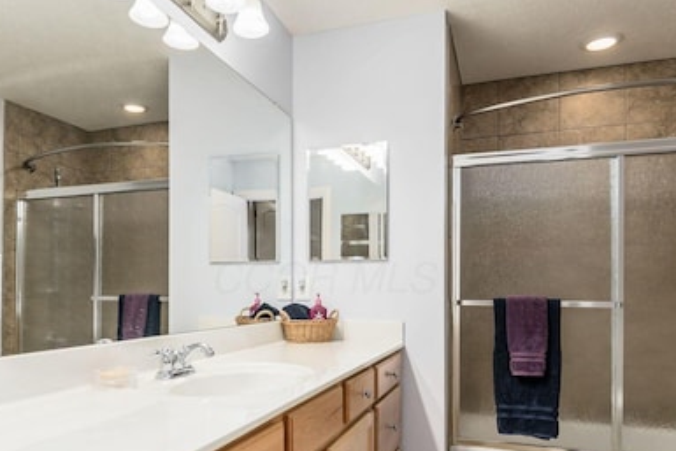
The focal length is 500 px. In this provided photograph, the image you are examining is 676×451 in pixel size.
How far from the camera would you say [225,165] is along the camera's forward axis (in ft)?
6.66

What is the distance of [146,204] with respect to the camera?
150 cm

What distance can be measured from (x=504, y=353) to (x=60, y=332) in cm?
196

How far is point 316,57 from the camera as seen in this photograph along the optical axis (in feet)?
8.40

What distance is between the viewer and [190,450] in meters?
0.73

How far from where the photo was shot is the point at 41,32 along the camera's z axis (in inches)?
47.1

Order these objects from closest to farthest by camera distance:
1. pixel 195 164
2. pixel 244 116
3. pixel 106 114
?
pixel 106 114, pixel 195 164, pixel 244 116

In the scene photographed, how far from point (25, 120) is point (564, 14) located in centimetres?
232

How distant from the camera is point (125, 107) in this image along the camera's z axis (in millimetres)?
1431

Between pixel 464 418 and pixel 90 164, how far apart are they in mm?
2155

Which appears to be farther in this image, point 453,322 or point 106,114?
point 453,322

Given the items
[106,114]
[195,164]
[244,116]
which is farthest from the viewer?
[244,116]

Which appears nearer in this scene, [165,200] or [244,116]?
[165,200]

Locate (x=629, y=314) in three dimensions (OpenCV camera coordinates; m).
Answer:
(1.41, 0.44, 2.43)

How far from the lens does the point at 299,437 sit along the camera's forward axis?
1.11 meters

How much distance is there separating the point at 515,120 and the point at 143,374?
270 cm

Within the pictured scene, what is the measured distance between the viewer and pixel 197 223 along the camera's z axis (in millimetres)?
1782

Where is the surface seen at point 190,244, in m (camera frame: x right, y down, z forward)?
(-0.51, 0.07, 1.72)

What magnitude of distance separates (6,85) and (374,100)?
1.64 m

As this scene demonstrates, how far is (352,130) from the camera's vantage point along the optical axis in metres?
2.46

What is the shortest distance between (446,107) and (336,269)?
0.91 meters

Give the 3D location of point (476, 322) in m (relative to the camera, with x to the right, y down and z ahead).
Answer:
(0.73, 0.52, 2.61)

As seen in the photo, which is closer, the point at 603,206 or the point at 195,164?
the point at 195,164
